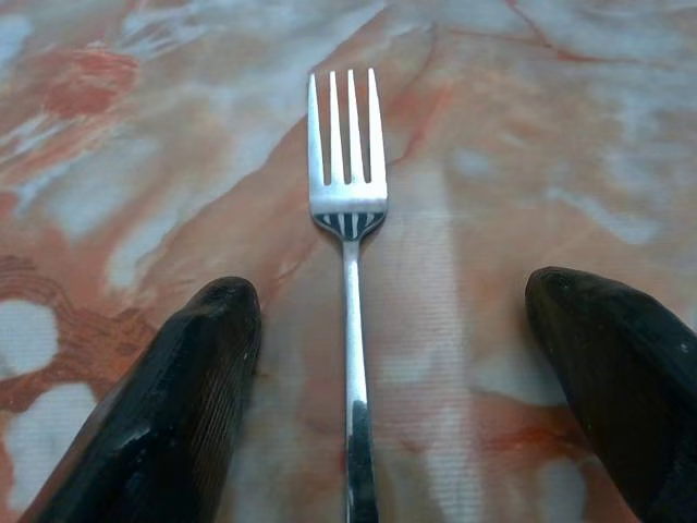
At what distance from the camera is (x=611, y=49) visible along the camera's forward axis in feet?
0.55

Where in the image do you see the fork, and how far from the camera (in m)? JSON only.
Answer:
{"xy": [349, 219], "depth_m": 0.127}

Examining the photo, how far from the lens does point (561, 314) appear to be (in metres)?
0.09

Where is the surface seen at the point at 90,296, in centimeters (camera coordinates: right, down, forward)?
(-7.0, 1.2, 12.1)

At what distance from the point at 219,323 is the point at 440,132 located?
104 millimetres

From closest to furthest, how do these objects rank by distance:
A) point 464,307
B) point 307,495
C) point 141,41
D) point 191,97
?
point 307,495
point 464,307
point 191,97
point 141,41

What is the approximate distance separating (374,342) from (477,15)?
150 mm

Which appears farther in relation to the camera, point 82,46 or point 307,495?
point 82,46

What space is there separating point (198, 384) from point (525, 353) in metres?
0.08

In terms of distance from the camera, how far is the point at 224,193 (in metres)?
0.14

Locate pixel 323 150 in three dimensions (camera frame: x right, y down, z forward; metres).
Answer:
(-0.007, -0.034, 0.144)

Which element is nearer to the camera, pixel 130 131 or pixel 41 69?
pixel 130 131

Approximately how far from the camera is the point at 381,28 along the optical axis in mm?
181

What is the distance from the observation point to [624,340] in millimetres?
68

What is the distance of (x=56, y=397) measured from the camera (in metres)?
0.11

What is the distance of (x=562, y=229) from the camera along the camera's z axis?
0.413ft

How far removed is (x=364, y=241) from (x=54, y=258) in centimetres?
9.0

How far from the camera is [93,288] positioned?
123 millimetres
